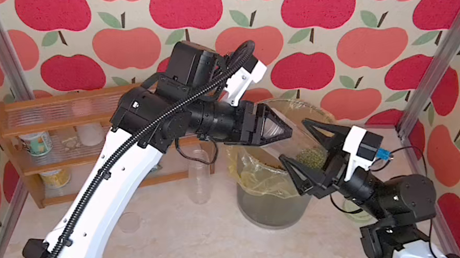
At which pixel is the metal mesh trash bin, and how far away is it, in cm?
(263, 210), 100.0 cm
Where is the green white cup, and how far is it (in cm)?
(40, 144), 92.9 cm
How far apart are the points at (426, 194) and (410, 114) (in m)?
0.753
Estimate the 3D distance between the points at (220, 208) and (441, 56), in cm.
73.0
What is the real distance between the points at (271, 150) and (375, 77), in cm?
67.0
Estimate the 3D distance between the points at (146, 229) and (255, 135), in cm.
53.3
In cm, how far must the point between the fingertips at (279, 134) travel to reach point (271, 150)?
3.1
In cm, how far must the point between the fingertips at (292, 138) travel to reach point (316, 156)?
5.9
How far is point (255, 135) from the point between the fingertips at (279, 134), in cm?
9.5
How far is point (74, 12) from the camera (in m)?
0.983
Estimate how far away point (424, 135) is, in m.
1.156
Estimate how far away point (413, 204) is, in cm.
54.7
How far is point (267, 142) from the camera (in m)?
0.582
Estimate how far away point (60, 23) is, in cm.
100.2
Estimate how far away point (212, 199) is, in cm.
105.9
